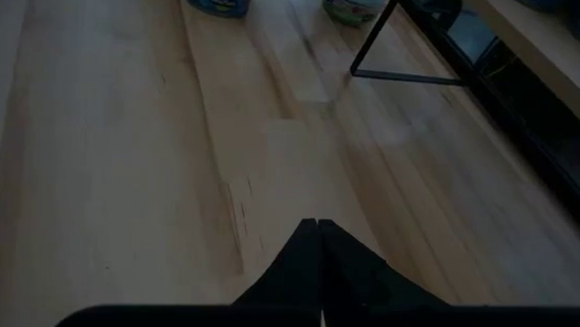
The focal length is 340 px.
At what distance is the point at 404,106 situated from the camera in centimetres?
40.6

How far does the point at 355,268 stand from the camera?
7.1cm

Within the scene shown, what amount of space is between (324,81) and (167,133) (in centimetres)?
19.0

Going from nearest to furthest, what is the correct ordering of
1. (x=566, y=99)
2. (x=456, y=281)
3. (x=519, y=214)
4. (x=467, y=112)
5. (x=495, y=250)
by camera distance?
(x=566, y=99) → (x=456, y=281) → (x=495, y=250) → (x=519, y=214) → (x=467, y=112)

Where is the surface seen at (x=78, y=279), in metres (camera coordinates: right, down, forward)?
(-0.116, 0.064, 0.184)

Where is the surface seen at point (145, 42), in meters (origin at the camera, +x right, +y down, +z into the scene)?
(-0.135, -0.113, 0.323)

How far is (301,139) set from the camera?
12.30 inches

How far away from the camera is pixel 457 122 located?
1.390 ft

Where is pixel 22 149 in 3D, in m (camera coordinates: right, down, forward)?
(-0.173, -0.009, 0.219)

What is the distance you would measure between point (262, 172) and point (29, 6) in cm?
25.5

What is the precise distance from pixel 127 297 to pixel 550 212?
16.42 inches

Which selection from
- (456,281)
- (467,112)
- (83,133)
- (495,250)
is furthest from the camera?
(467,112)

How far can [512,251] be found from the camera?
313 millimetres

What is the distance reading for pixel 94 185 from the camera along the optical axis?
0.220m

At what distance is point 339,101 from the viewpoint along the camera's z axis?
36.9 cm

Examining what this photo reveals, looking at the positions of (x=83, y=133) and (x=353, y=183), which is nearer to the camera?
(x=83, y=133)

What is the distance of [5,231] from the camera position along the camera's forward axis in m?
0.186

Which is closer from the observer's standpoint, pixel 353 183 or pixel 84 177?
pixel 84 177

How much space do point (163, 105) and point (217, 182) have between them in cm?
8.4

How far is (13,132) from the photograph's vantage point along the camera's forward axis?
22.4 cm

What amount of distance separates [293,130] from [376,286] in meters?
0.259

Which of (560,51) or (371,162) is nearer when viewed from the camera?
(560,51)

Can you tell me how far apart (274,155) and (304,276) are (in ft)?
0.739
